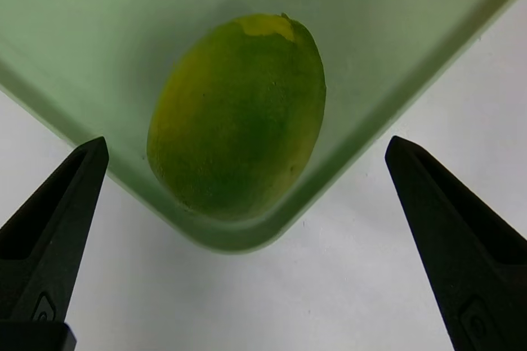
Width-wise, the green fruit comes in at 2.3 in.
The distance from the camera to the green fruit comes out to 4.7 in.
